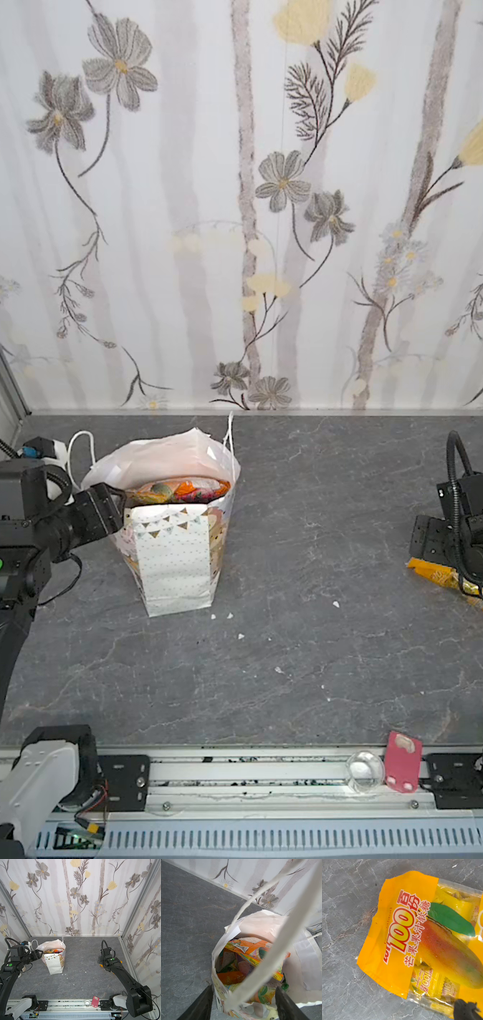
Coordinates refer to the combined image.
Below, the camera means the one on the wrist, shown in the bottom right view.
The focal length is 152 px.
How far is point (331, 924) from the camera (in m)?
0.23
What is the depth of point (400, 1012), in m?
0.21
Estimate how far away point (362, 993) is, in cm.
21.5
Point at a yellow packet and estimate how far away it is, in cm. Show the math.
Location: (440, 937)
Edge pixels: (425, 1007), (461, 885)
Size in pixels = √((461 - 425)² + (1007 - 885)²) = 127 px
Actual size ≈ 13.2 cm
Distance = focal length × actual size / size in pixels = 152 × 13.2 / 127 = 15.8 cm
